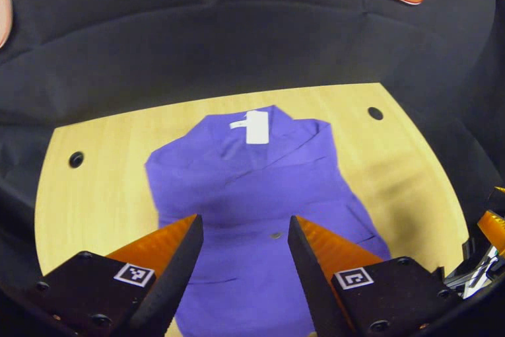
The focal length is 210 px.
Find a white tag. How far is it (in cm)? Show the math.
Pixel: (256, 122)
Edge pixels: (230, 127), (268, 127)
Apparent size = 268 - 230 = 38 px
Physical size ≈ 9.3 cm
Distance from the camera = focal length × physical size / apparent size = 210 × 9.3 / 38 = 51.4 cm
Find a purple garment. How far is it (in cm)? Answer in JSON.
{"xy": [224, 178], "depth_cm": 42.5}
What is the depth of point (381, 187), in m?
0.399
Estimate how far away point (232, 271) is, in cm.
30.9
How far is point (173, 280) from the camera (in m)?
0.075
